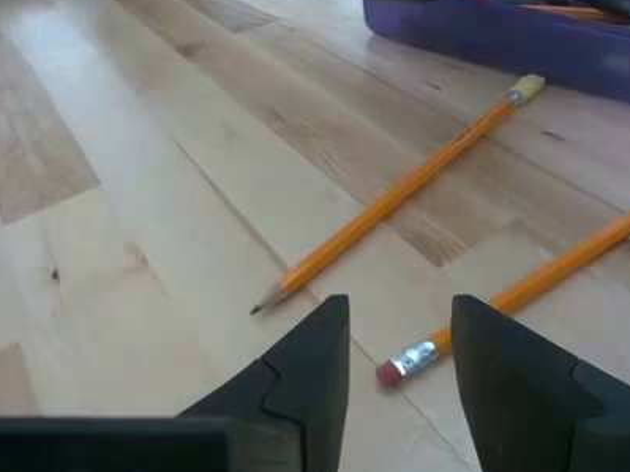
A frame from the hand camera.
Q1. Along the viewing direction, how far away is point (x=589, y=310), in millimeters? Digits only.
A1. 168

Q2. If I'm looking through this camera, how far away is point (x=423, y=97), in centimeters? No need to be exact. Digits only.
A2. 28

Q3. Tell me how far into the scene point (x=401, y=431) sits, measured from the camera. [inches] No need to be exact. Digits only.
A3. 6

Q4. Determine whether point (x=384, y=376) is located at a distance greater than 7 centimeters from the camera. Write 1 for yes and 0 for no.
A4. 1

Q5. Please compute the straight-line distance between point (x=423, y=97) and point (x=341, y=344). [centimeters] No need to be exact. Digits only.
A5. 22

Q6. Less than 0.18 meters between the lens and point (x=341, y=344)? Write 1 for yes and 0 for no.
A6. 1

